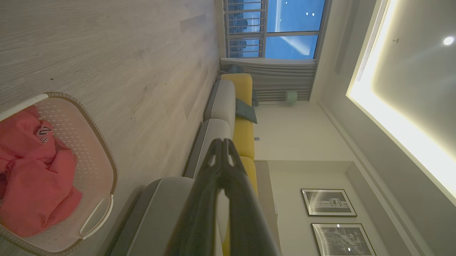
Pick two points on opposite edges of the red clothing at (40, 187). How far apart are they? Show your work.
Actual span ≈ 22.0 cm
Edge pixels: (40, 121), (40, 231)
Span in pixels = 231 − 121 = 110 px
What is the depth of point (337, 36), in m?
3.399
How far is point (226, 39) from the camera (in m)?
3.920
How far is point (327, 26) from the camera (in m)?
3.308
